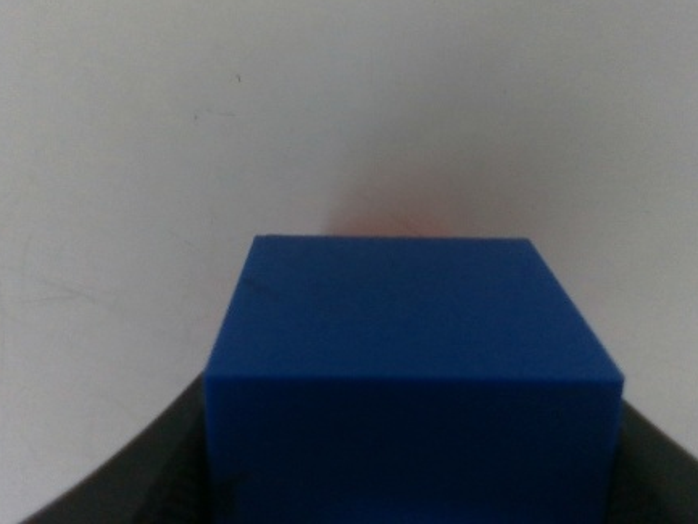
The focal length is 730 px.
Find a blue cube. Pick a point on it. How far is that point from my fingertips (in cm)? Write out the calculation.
Where the fingertips would meet: pixel (390, 433), depth ≈ 11.9 cm
Blue cube: pixel (408, 371), depth ≈ 10.0 cm
Forward = object depth − fingertip depth = 10.0 − 11.9 = -1.9 cm
Right of the fingertips ≈ 0.1 cm
Down from the fingertips ≈ -1.4 cm
Total distance = √(forward² + right² + down²) = √((-1.9)² + 0.1² + (-1.4)²) = 2.4 cm
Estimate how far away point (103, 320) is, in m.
0.25
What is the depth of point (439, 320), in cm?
11.9
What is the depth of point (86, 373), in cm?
25.2
